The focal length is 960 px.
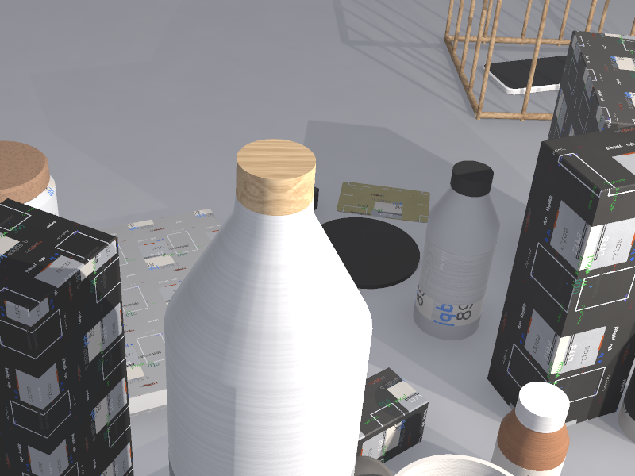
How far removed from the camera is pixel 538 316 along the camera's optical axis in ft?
2.108

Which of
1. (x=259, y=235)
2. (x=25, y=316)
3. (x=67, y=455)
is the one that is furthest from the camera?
(x=67, y=455)

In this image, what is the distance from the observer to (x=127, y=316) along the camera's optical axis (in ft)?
2.383

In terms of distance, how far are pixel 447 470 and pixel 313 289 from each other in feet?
0.748

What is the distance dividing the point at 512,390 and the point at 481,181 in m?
0.153

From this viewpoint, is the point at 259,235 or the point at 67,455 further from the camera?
the point at 67,455

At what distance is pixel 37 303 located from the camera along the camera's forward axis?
43.3 cm

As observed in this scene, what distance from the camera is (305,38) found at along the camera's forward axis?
121.8cm

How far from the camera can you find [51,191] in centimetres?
66.0

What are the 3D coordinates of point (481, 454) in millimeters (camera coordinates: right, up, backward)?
(113, -150, -660)

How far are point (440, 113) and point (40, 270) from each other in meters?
0.693

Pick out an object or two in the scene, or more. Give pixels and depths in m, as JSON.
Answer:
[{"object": "bottle", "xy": [457, 255], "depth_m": 0.709}, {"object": "box", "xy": [574, 277], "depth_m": 0.598}, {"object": "coaster", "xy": [373, 251], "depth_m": 0.842}]

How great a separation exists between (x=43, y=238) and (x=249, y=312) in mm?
156

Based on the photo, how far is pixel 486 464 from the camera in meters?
0.547

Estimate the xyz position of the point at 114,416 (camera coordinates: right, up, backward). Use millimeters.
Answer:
(-113, -100, -535)

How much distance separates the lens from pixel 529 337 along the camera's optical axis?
0.658 meters

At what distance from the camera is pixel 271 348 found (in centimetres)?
36.7

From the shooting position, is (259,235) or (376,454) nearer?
(259,235)
